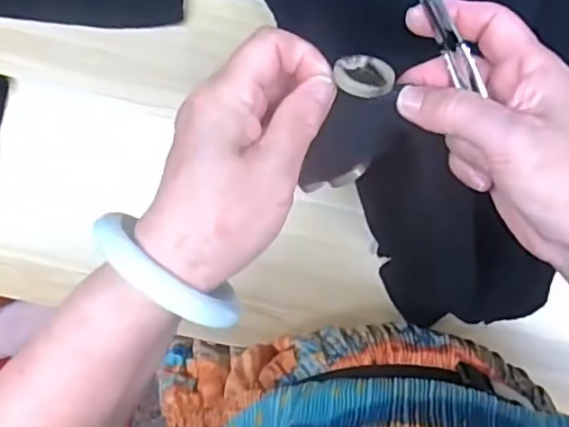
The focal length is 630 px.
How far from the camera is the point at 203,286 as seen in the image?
242mm

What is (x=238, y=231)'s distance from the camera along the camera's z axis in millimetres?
239

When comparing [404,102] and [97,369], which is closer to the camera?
[97,369]

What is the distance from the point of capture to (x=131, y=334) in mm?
240

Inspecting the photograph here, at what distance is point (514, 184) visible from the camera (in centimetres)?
24.5

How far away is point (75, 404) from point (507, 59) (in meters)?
0.23

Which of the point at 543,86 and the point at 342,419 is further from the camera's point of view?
the point at 342,419

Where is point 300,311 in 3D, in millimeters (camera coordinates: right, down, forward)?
(15, 87, 563)

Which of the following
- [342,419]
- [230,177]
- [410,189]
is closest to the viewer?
[230,177]

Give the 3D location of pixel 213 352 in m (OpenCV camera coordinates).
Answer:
(-0.059, 0.117, 0.535)

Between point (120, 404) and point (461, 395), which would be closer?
point (120, 404)

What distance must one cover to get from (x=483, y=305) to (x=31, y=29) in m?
0.46

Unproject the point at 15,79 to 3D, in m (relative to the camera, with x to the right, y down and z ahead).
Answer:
(-0.234, -0.117, 0.561)

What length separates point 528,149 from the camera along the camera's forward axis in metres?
0.24

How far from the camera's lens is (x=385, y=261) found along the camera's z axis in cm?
54.7

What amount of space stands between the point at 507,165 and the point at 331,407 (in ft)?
0.54

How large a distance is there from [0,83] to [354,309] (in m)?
0.36

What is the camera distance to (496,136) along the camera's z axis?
0.24 meters

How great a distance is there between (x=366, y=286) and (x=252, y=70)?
33.0cm

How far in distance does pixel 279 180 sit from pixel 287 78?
0.176 ft

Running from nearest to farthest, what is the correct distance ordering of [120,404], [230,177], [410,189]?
[230,177]
[120,404]
[410,189]

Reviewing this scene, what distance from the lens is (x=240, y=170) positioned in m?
0.24

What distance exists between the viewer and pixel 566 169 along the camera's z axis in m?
0.24
